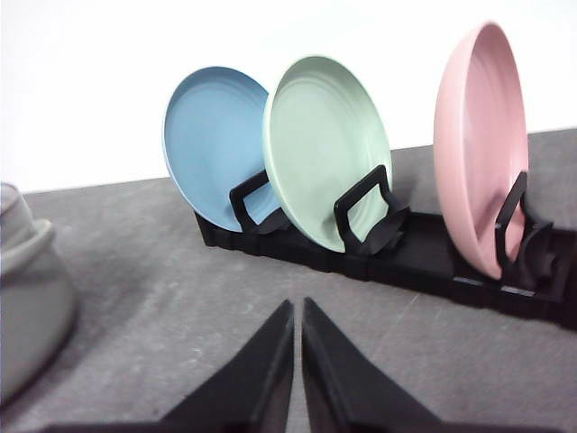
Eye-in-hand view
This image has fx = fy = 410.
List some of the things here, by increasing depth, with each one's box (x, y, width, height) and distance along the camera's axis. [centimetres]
- gray container: [0, 183, 77, 222]; 33.6 cm
- pink plate: [434, 23, 94, 256]; 36.0 cm
- black dish rack: [196, 165, 381, 165]; 41.9 cm
- light green plate: [263, 57, 129, 195]; 43.6 cm
- blue plate: [163, 67, 116, 165]; 49.5 cm

